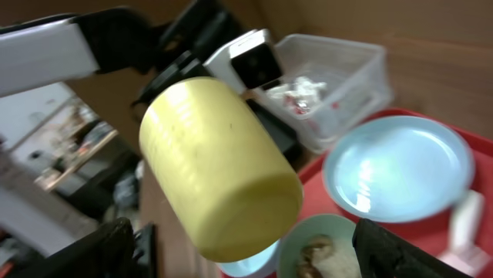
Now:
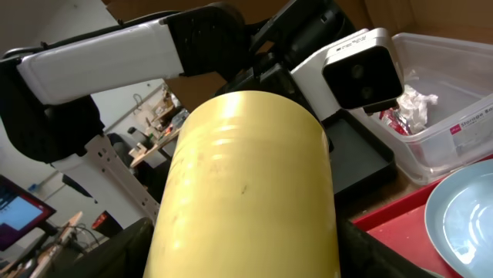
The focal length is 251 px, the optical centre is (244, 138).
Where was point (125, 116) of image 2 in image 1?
[24, 139]
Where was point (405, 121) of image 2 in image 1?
[305, 105]
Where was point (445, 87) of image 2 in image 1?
[330, 77]
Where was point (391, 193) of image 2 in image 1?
[300, 166]
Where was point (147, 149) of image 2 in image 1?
[61, 172]
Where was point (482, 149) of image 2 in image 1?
[355, 119]
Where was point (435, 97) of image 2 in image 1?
[324, 84]
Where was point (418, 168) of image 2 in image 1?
[316, 141]
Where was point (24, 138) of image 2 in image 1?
moved
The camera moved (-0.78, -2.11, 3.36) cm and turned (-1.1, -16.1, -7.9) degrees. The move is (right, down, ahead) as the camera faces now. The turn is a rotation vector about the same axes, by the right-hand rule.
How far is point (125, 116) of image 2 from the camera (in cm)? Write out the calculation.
In image 1: (24, 139)
Lens distortion: small
With the camera's turn undone = (24, 139) rotated by (1.1, 16.1, 7.9) degrees = (128, 114)
Shift in x = 128 - 125 = 3 px, too small to triangulate
Depth ≈ 239.0 cm
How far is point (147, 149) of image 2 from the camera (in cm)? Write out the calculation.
In image 1: (61, 172)
Lens distortion: small
With the camera's turn undone = (61, 172) rotated by (1.1, 16.1, 7.9) degrees = (151, 145)
Shift in x = 151 - 147 = 4 px, too small to triangulate
Depth ≈ 202.0 cm
